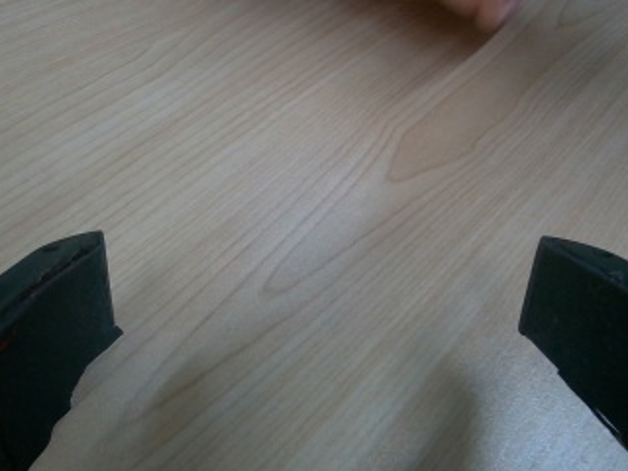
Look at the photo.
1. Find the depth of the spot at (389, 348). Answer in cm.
11.4
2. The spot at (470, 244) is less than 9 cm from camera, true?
Nope.
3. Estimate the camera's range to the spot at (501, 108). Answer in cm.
17.0
